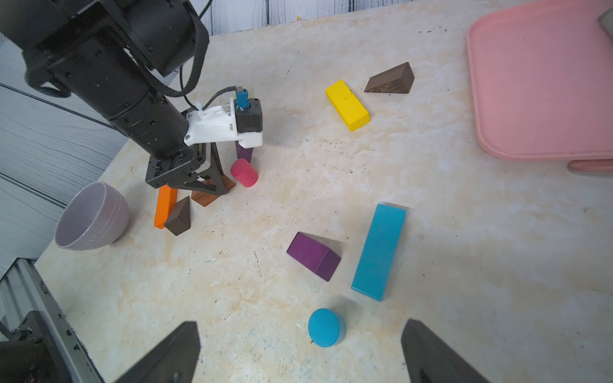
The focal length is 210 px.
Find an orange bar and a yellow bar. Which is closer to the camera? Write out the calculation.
Orange bar: pixel (163, 205), depth ≈ 36.9 cm
Yellow bar: pixel (347, 104), depth ≈ 30.7 cm
Compare the depths: 30.7 < 36.9
Closer to the camera: yellow bar
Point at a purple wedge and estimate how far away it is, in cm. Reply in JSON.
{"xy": [313, 255], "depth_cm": 23.2}
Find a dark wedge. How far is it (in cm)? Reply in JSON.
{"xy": [179, 217], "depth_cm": 33.2}
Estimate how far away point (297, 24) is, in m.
0.48
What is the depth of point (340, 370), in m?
0.20
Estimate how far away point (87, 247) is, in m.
0.35
